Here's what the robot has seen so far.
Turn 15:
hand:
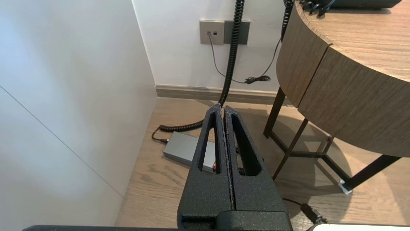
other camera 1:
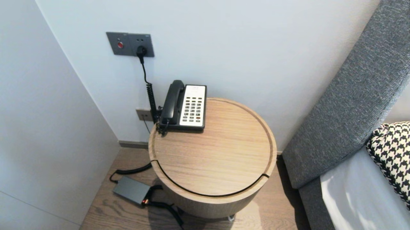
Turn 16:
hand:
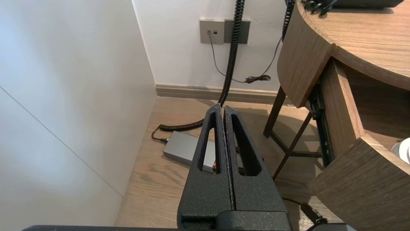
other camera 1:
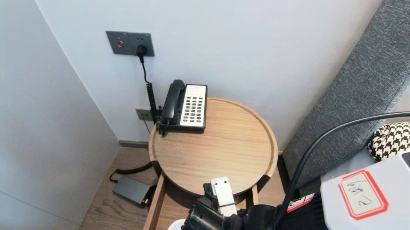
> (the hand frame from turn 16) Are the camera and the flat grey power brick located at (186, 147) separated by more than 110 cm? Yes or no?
no
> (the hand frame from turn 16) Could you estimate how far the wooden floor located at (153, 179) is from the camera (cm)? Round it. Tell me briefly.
Maybe 79 cm.
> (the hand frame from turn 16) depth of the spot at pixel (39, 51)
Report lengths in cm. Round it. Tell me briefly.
Roughly 37 cm.
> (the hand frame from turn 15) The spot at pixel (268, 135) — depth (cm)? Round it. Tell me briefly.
88 cm or so.
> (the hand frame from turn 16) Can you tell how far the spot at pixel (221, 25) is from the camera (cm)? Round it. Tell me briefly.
About 71 cm.
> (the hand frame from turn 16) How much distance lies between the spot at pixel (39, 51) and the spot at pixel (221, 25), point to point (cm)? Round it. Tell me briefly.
Roughly 53 cm.
